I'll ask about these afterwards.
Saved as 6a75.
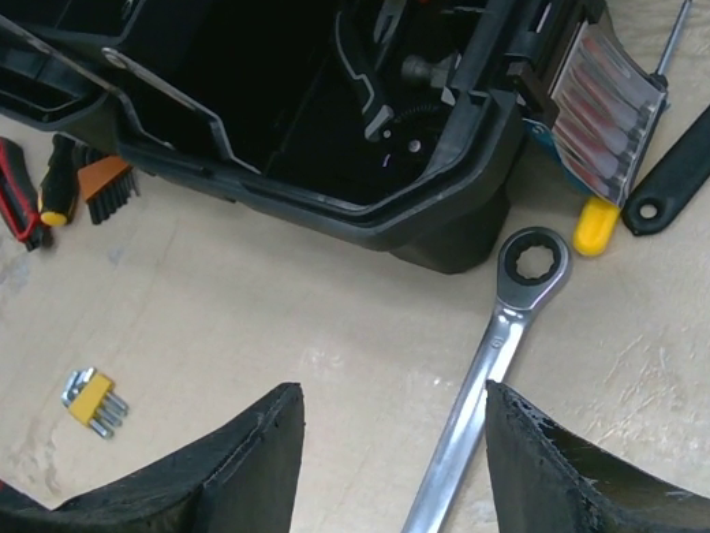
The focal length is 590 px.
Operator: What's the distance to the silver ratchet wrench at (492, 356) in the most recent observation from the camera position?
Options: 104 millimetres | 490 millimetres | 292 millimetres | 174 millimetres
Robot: 292 millimetres
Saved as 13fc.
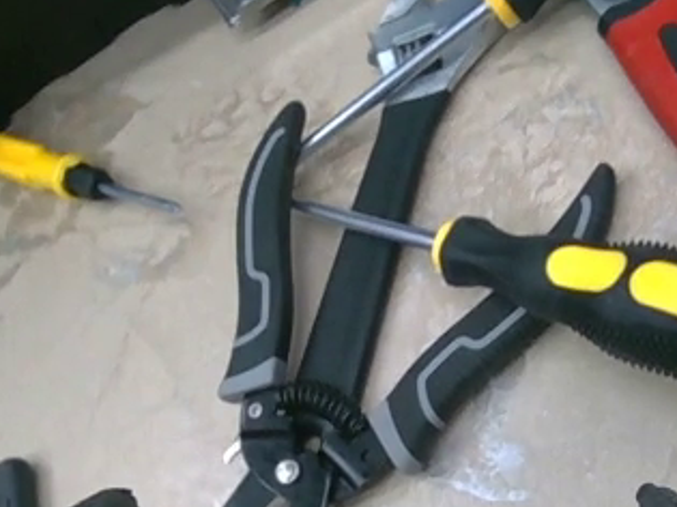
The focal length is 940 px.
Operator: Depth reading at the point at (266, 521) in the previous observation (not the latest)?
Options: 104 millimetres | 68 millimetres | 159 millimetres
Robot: 104 millimetres
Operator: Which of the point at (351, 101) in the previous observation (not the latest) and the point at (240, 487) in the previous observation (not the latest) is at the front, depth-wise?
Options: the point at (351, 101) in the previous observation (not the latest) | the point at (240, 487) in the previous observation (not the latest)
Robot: the point at (240, 487) in the previous observation (not the latest)
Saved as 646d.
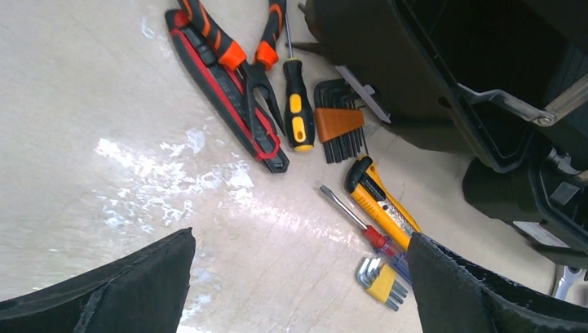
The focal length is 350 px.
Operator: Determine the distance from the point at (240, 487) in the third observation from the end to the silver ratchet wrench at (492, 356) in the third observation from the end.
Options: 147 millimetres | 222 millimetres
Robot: 222 millimetres
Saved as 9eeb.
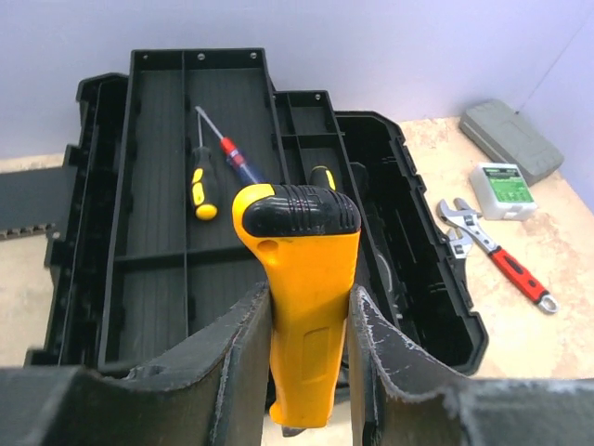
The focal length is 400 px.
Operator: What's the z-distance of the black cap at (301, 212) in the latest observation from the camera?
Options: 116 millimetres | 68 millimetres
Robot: 116 millimetres
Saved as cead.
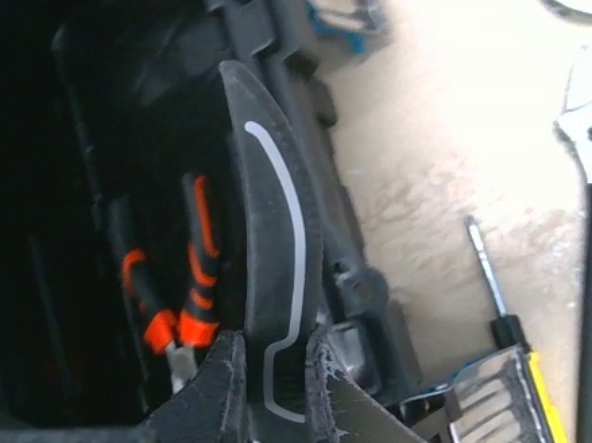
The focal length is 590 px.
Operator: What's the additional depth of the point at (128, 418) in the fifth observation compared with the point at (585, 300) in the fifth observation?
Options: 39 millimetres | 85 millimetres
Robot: 85 millimetres
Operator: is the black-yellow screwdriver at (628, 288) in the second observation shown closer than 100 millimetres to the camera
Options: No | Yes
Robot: No
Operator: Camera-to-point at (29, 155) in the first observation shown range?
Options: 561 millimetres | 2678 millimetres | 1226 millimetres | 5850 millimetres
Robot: 561 millimetres
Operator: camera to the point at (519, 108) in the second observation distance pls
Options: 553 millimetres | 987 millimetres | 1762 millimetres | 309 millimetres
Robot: 309 millimetres
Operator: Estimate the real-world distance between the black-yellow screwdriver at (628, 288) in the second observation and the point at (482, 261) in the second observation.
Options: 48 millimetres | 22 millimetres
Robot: 48 millimetres
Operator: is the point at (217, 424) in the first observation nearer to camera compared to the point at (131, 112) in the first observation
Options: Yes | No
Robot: No
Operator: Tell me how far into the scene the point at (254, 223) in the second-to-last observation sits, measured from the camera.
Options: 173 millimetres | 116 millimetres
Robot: 116 millimetres
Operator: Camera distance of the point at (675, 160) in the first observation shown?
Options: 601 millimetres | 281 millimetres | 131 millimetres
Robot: 281 millimetres
